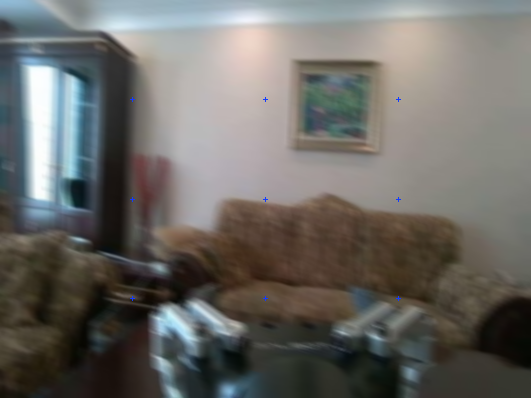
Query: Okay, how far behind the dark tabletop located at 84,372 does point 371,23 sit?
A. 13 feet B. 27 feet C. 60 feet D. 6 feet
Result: D. 6 feet
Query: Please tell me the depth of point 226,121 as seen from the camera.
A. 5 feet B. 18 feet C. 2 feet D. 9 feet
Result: D. 9 feet
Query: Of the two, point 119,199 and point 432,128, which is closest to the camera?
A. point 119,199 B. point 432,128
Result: B. point 432,128
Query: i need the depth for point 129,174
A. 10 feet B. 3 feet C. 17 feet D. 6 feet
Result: A. 10 feet
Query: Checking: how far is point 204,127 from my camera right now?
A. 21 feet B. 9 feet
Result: B. 9 feet
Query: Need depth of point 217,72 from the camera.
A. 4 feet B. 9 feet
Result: B. 9 feet
